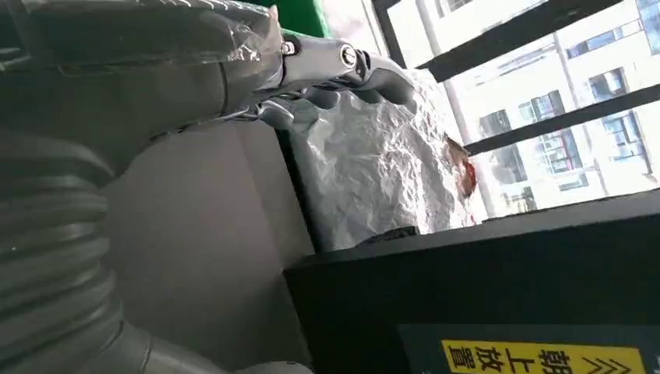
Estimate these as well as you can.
Between the spot at (200, 145) and the spot at (271, 138), the one lying at greater depth is the spot at (271, 138).
The distance from the camera to the spot at (530, 271) is 18.0 cm.
Relative to the camera, the spot at (330, 319) sits at a depth of 27.0 cm.
The 3D distance between the spot at (271, 138) and the spot at (563, 258) comes to 24.5 cm.
